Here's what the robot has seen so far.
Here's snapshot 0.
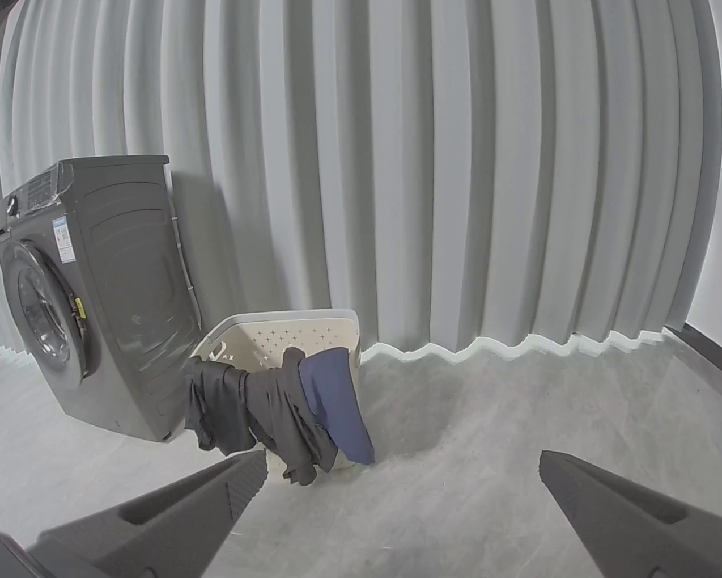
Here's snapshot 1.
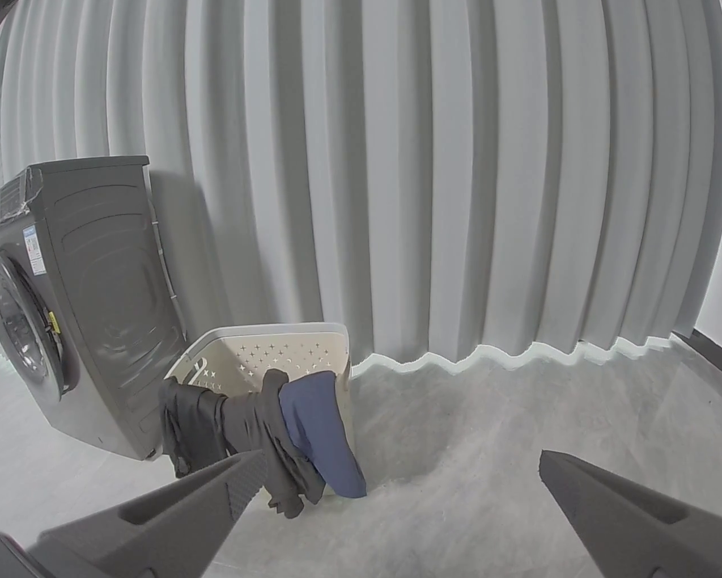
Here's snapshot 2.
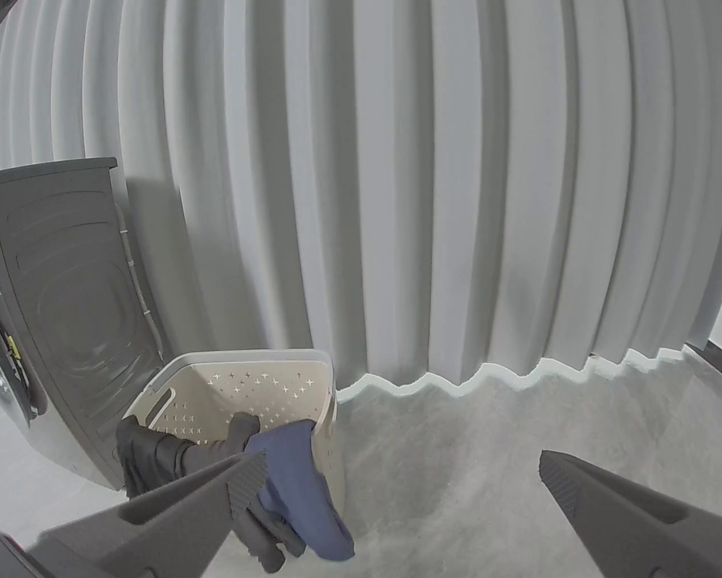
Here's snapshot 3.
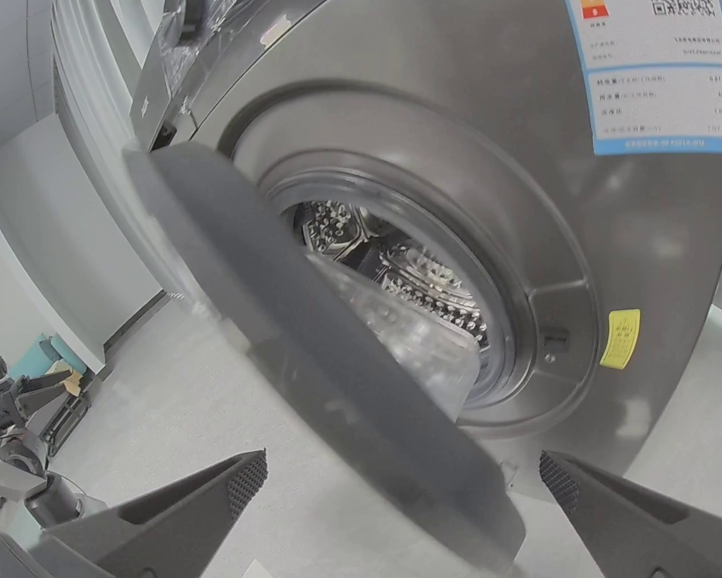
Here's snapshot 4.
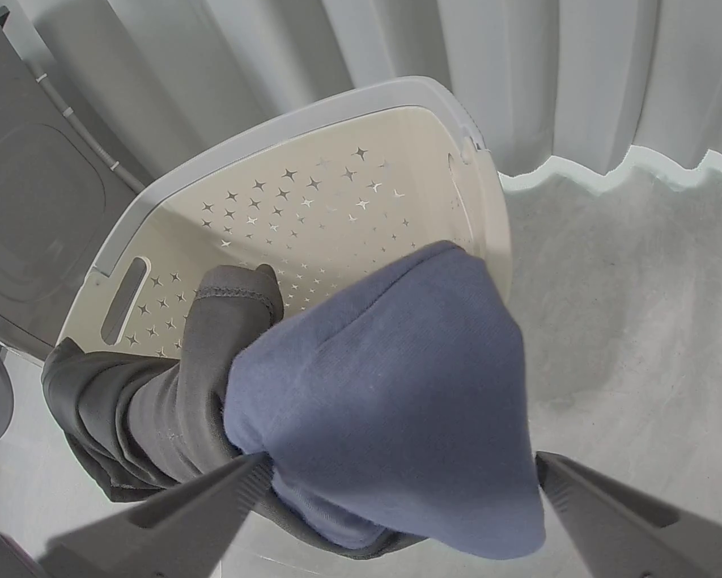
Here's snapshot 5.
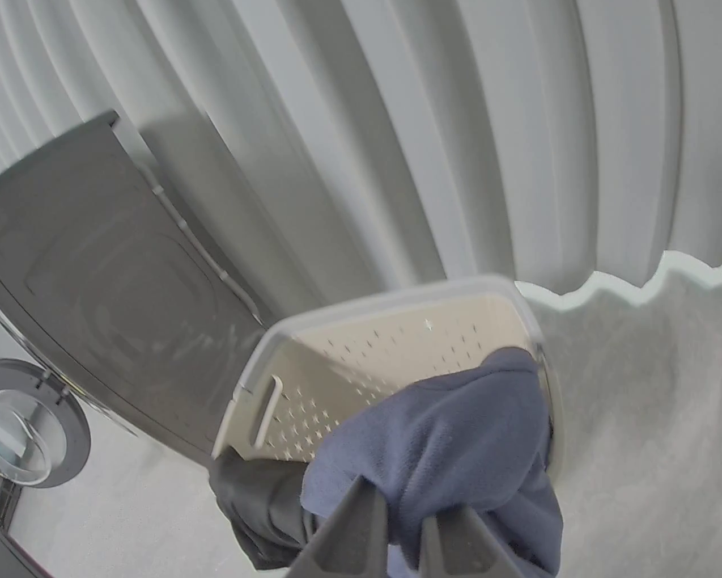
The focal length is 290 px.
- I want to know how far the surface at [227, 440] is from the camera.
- 33.6 cm
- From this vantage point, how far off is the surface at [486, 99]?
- 48.1 cm
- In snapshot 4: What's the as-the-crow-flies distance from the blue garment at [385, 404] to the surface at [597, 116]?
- 68.0 cm
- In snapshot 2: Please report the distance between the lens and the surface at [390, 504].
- 58.8 cm
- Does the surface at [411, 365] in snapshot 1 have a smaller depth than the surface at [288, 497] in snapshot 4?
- nope
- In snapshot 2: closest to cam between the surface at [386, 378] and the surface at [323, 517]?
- the surface at [323, 517]
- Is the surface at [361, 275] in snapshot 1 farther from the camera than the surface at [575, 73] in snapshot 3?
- yep
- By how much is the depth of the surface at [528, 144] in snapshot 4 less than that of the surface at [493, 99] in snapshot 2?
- 13.9 cm
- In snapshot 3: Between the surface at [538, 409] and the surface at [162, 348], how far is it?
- 239.7 cm
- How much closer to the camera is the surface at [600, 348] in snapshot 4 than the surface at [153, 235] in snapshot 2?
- 52.0 cm
